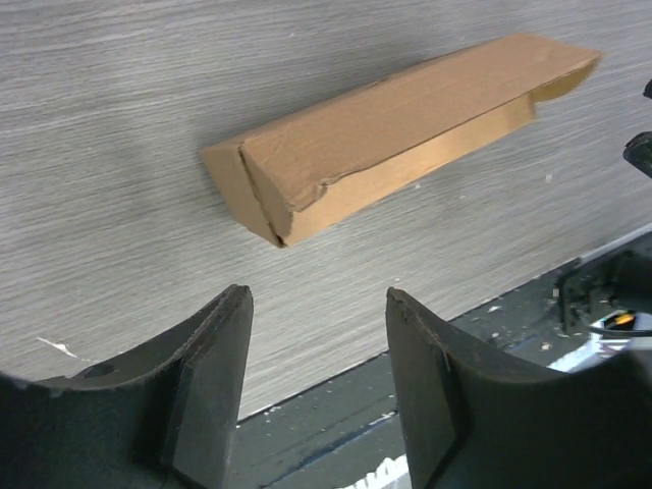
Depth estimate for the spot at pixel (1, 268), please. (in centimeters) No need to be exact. Looks like 22 cm.
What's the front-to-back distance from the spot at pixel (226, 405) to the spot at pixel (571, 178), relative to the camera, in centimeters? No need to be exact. About 29 cm further away.
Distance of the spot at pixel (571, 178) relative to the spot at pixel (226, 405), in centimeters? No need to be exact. Close to 42 cm.
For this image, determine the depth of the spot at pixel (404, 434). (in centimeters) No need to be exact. 12 cm, roughly.
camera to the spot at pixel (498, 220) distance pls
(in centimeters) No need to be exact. Approximately 37 cm.
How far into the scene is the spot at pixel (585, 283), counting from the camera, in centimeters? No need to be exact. It's about 43 cm away.
